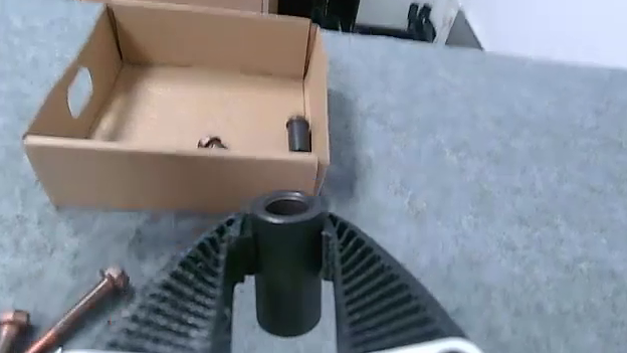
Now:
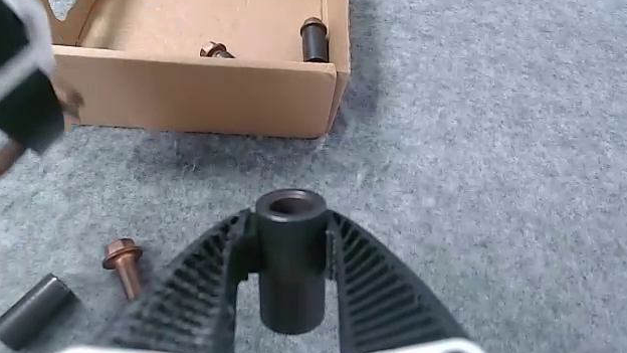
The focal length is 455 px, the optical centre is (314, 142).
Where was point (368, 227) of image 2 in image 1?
hidden
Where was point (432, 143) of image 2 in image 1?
[405, 222]
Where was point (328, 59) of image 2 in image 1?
[310, 150]
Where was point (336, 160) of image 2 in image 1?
hidden
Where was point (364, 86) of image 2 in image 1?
[343, 173]
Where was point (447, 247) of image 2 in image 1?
hidden
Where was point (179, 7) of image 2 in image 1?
[180, 105]
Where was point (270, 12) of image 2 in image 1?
[260, 109]
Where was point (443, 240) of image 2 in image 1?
hidden
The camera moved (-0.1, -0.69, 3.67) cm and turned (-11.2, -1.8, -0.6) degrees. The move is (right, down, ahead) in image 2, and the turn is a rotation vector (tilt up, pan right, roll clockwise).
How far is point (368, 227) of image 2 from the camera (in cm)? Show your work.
Match in image 1: hidden, so can't triangulate
Depth ≈ 26.3 cm
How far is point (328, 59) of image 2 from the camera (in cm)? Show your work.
Match in image 1: (310, 150)
Lens distortion: small
With the camera's turn undone = (310, 150) rotated by (11.2, 1.8, 0.6) degrees = (325, 60)
Parallax in x = 325 - 328 = -3 px, too small to triangulate
Depth ≈ 30.8 cm
